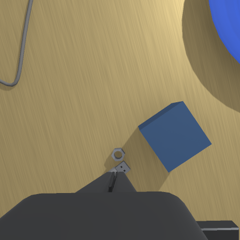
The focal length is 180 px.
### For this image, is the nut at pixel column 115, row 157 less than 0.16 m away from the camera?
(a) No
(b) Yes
(a)

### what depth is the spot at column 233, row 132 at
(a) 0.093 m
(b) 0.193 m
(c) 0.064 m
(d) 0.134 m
(b)

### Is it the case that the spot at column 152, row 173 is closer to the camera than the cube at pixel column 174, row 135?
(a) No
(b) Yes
(a)

